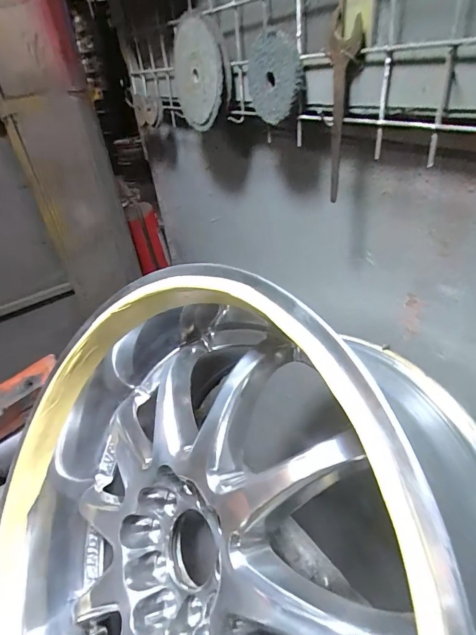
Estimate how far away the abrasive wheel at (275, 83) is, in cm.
42.4
